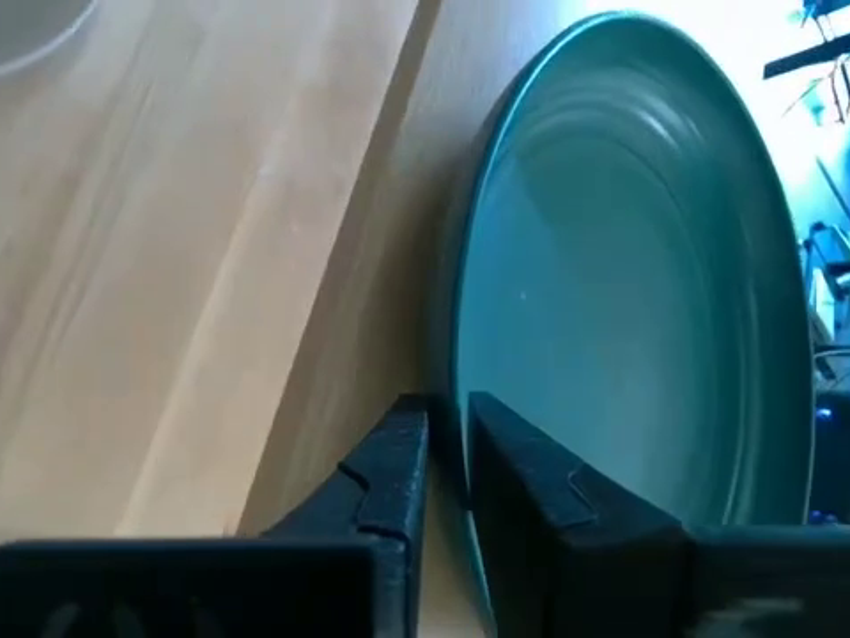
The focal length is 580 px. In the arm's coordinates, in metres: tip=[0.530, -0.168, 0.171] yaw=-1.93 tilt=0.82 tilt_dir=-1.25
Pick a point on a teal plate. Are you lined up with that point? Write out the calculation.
Teal plate: at (622, 321)
Going straight down, the gripper lands at: (158, 400)
Error right in the picture ~ 0.099 m
Error up in the picture ~ 0.027 m
Picture right, in the arm's axes = (cos(yaw), sin(yaw)) = (cos(-1.93), sin(-1.93)) = (-0.352, -0.936)
Picture up, in the arm's axes = (-sin(yaw), cos(yaw)) = (0.936, -0.352)
Move = error right * picture right + error up * picture up = 0.099 * (-0.352, -0.936) + 0.027 * (0.936, -0.352) = (-0.010, -0.102) m
Goal = tip + move = (0.530, -0.168) + (-0.010, -0.102) = (0.520, -0.270) m
Distance to move = sqrt((-0.010)**2 + (-0.102)**2) = 0.102 m
Lined up (within 0.02 m)? 0.102 >= 0.02, so no
